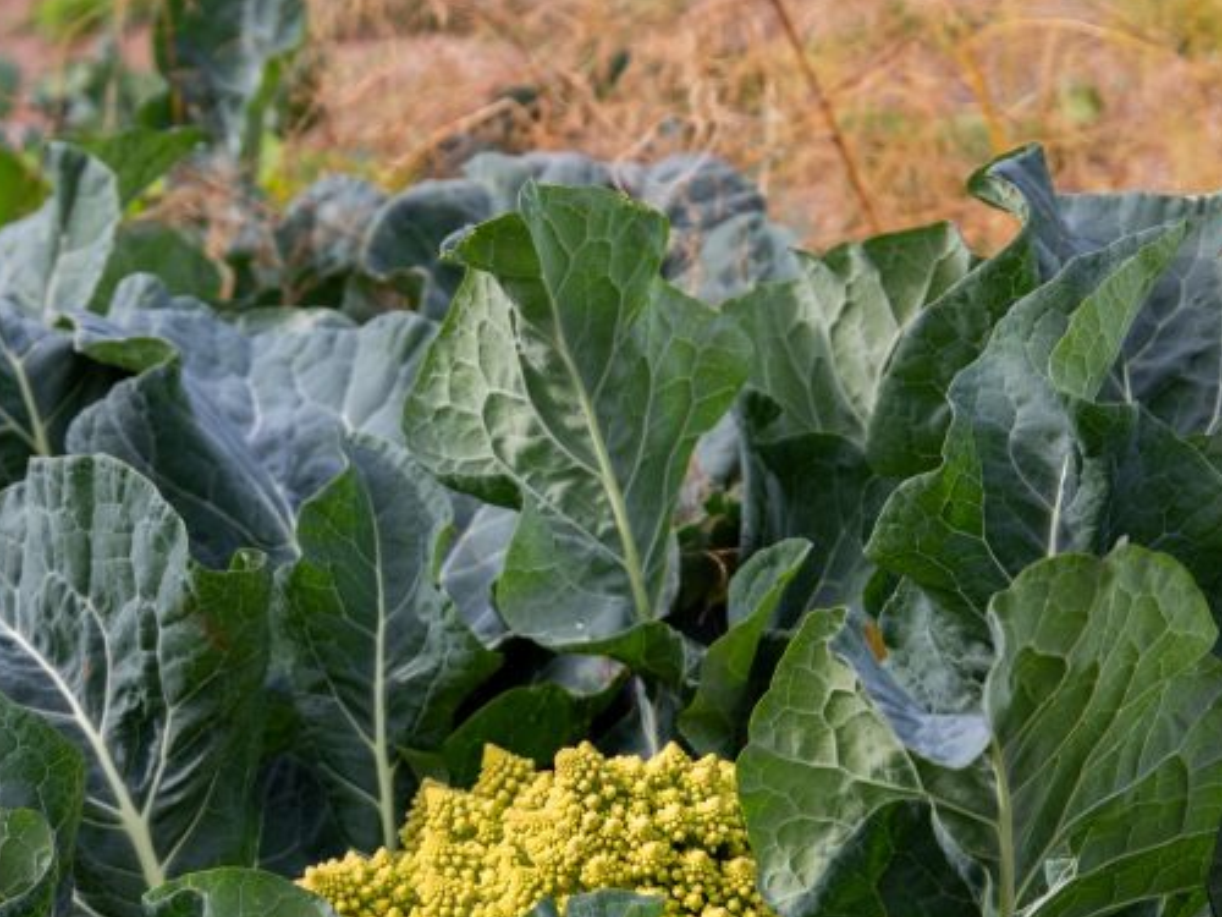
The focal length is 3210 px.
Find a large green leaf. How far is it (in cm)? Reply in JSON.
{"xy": [1010, 808], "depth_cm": 80.3}
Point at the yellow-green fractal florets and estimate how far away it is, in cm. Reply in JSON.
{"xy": [516, 866], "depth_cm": 92.9}
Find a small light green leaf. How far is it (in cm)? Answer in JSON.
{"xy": [575, 407], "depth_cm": 98.1}
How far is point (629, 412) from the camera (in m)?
0.978
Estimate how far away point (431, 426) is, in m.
1.007
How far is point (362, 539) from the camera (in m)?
0.988
